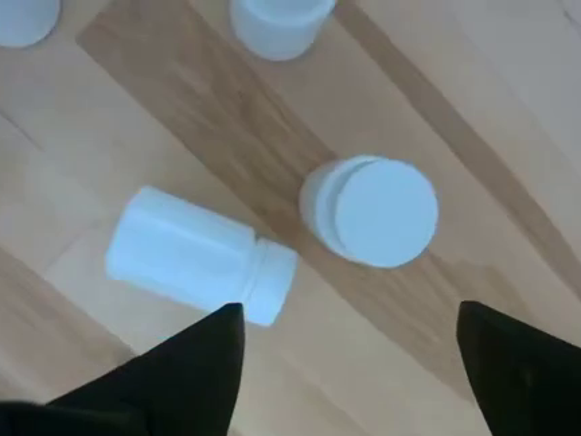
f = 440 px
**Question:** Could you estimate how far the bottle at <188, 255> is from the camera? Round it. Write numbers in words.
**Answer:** seven inches

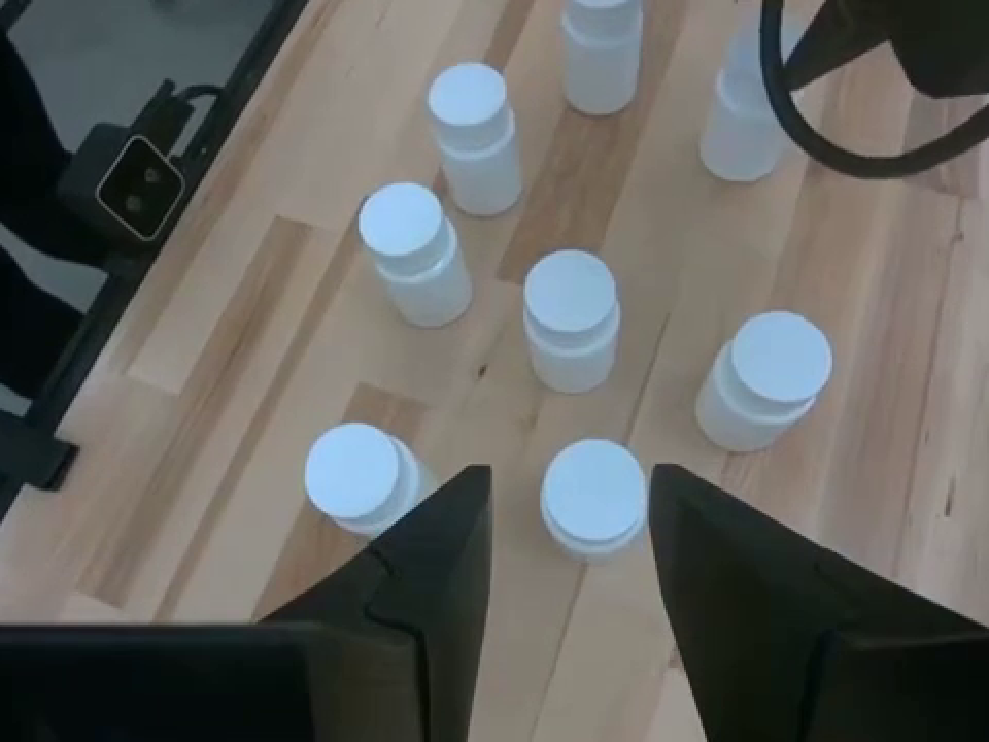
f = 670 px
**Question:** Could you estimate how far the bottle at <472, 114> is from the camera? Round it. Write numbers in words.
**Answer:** twelve inches

